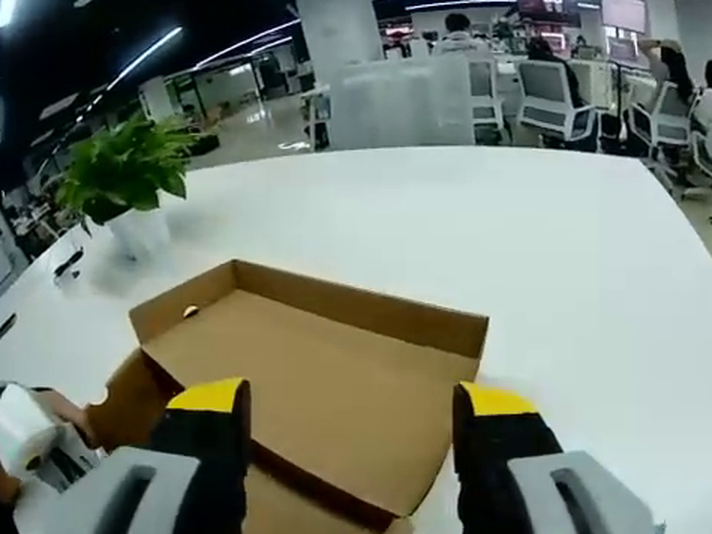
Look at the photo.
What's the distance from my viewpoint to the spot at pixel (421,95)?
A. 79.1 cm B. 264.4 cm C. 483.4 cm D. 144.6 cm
A
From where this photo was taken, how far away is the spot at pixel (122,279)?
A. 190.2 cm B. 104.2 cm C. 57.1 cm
C
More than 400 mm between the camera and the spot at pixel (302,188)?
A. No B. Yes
B
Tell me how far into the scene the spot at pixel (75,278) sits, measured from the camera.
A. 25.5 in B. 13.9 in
A
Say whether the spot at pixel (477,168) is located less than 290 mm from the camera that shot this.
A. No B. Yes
A
